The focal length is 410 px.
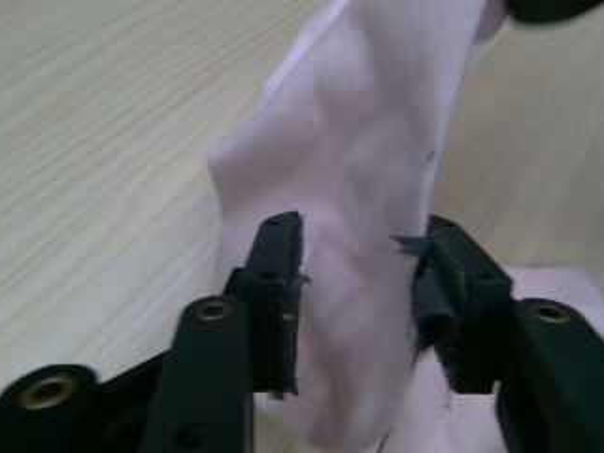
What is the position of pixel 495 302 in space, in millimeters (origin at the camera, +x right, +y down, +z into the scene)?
(36, 14, 75)

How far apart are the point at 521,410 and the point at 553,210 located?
0.16 m

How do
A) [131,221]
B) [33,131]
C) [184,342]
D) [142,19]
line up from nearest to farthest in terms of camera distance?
[184,342] → [131,221] → [33,131] → [142,19]

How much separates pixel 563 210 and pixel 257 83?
0.17 meters

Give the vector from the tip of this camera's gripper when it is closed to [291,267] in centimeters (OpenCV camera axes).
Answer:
(-1.7, 0.1, -3.0)

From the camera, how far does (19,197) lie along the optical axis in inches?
7.18

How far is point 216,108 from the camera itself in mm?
217

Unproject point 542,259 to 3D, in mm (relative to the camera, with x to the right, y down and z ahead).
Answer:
(113, 16, 187)

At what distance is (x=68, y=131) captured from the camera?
7.96 inches

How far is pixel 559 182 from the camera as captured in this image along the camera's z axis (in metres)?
0.21

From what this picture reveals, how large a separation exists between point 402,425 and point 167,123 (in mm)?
174

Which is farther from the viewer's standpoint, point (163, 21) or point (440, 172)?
point (163, 21)

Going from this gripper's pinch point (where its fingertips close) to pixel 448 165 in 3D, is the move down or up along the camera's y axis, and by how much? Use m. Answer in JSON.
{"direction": "up", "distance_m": 0.040}

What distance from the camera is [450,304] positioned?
0.270 ft

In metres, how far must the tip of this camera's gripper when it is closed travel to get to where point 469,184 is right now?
0.12

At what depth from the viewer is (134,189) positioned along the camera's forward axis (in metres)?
0.19

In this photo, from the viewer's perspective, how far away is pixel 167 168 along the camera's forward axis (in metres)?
0.20

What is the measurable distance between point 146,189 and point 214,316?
0.13 metres

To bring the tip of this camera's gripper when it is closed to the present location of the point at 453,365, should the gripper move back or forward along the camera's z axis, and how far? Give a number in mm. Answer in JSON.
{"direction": "back", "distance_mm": 33}

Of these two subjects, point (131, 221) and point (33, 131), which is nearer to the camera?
point (131, 221)

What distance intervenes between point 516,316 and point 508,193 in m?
0.15

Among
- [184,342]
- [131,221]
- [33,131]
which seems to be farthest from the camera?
[33,131]

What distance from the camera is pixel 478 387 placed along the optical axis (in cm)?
7.9

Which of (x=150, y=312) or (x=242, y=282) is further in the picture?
(x=150, y=312)

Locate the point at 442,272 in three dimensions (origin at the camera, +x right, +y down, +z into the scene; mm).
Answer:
(31, 10, 88)

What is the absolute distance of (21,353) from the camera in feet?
0.50

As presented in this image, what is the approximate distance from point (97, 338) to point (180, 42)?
17.1 centimetres
